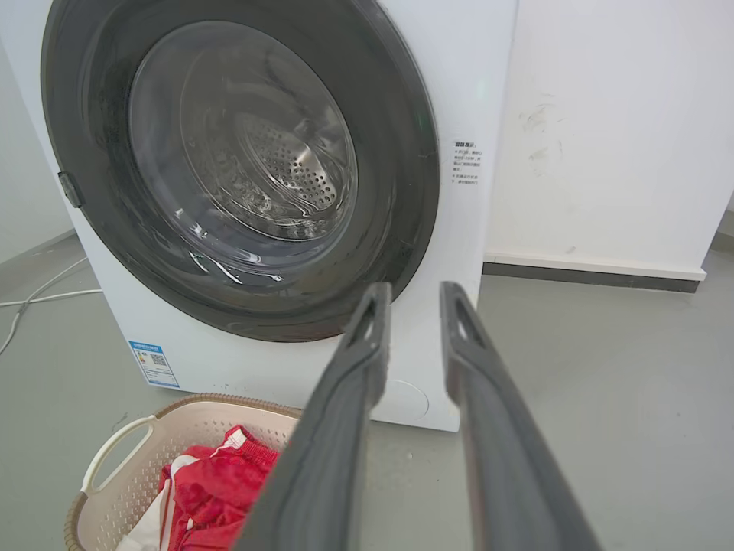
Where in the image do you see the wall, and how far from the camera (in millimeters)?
(610, 115), 849 millimeters

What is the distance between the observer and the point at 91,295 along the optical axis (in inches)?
45.58

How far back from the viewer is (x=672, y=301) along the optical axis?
0.981 m

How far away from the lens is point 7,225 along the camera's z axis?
3.909 ft

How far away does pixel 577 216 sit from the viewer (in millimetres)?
989

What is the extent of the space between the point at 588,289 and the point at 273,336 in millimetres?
924

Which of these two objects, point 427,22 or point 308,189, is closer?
point 427,22

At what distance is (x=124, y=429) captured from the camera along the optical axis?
1.752 feet

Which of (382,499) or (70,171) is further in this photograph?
(382,499)

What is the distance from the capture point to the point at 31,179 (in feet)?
4.055

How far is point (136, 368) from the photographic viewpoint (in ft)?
2.930

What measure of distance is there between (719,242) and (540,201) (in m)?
0.818

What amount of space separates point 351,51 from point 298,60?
0.089 meters

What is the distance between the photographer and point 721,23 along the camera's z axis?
0.702 metres

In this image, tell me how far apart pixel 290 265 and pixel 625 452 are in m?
0.669

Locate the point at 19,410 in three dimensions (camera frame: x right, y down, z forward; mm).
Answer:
(-702, 273, 808)

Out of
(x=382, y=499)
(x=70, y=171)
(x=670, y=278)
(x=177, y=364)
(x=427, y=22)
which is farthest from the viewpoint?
(x=670, y=278)

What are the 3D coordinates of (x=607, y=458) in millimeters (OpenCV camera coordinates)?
(424, 326, 624)

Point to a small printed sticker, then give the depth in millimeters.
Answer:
(467, 164), 411 millimeters
